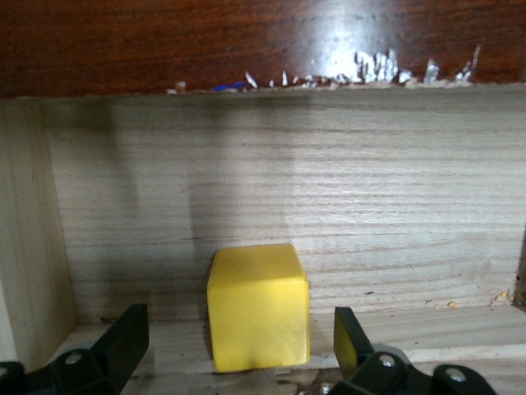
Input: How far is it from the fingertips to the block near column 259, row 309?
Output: 1.5 cm
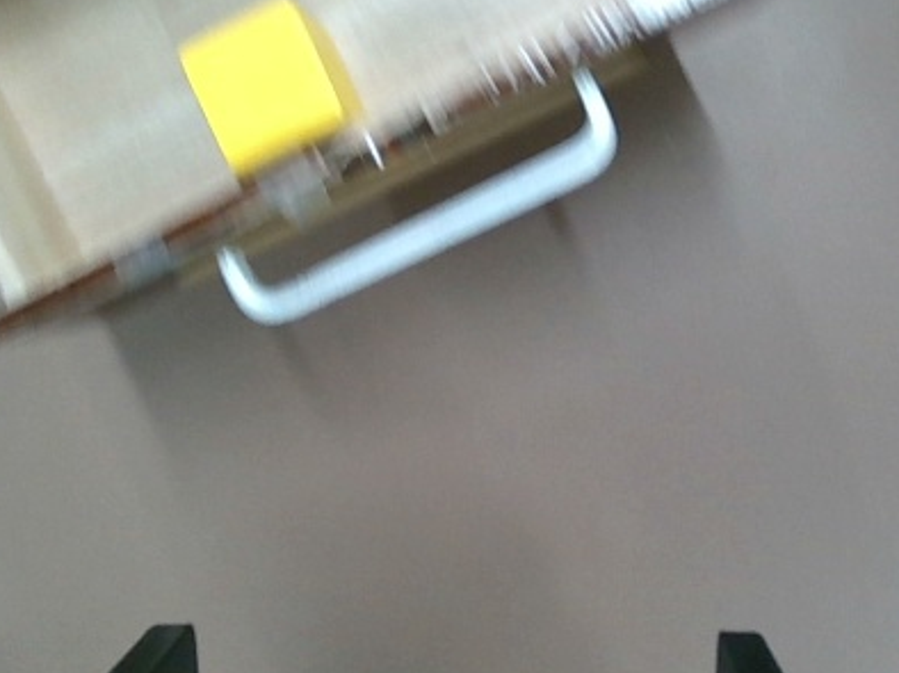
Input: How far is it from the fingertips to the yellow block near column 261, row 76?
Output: 23.9 cm
